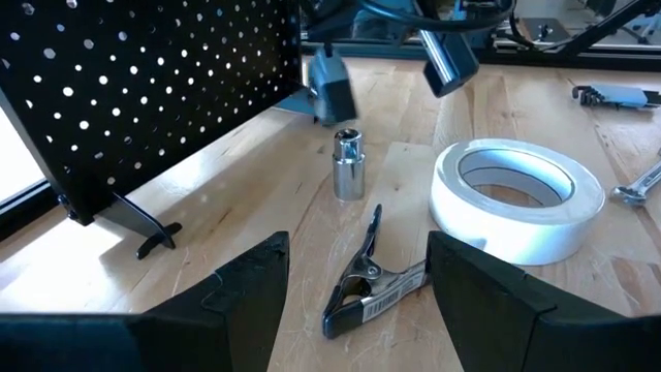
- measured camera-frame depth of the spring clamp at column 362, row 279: 0.197 meters
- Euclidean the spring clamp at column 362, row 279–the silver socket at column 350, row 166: 0.099 meters
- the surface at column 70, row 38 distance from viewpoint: 0.223 meters
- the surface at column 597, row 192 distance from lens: 0.228 meters
